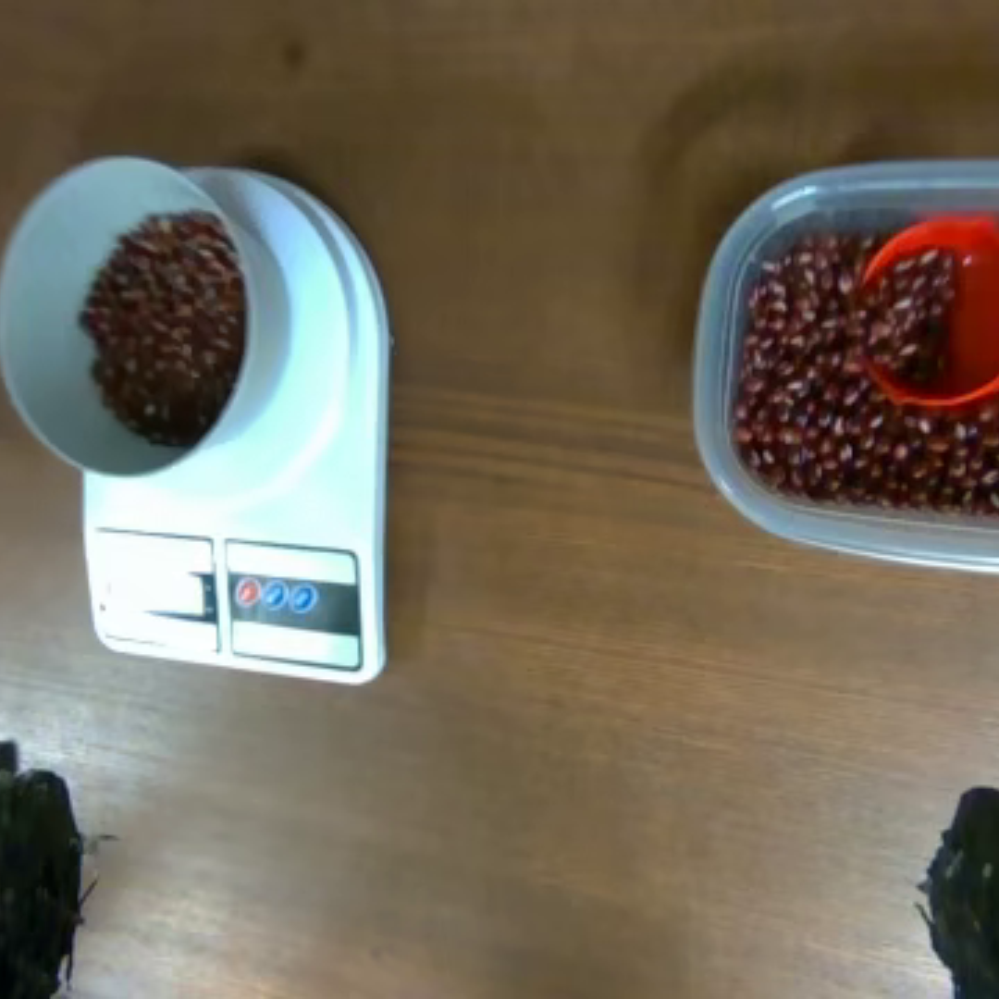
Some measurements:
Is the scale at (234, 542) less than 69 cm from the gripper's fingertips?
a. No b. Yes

b

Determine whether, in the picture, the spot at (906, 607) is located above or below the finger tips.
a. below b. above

b

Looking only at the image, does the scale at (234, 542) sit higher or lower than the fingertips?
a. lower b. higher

b

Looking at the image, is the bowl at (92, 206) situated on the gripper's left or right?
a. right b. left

b

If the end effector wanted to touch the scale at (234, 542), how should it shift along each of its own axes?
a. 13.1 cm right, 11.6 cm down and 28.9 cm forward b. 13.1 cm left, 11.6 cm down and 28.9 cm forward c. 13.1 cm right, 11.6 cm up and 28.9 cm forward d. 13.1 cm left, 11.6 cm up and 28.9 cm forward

b

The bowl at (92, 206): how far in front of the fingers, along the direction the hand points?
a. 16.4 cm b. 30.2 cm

b

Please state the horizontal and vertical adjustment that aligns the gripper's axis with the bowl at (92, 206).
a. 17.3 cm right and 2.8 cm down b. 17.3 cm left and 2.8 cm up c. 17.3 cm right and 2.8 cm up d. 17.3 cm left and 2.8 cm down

b

